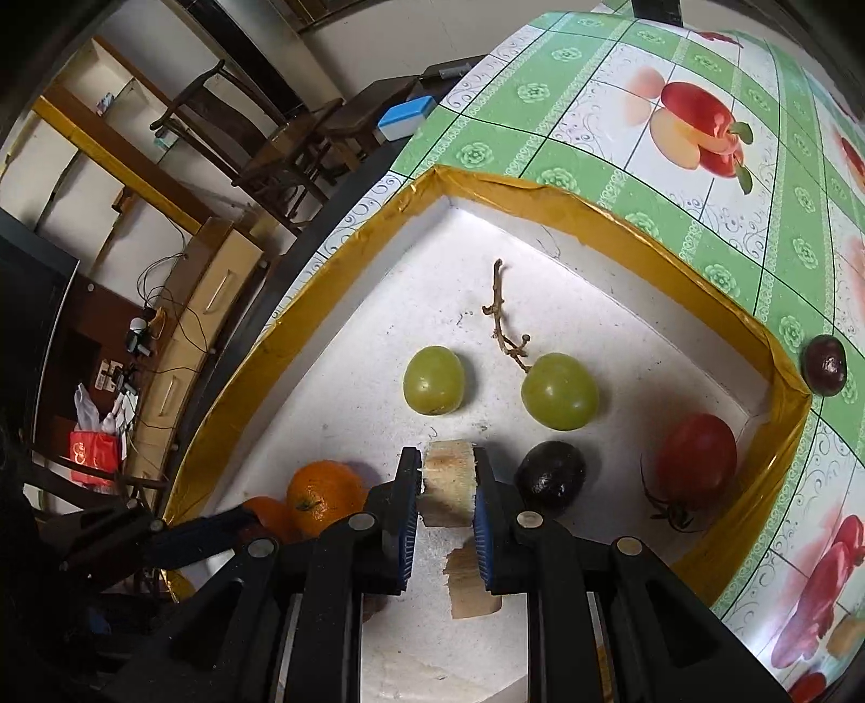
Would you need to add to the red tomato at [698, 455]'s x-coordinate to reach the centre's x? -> No.
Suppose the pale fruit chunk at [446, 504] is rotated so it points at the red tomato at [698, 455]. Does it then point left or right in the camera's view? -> Right.
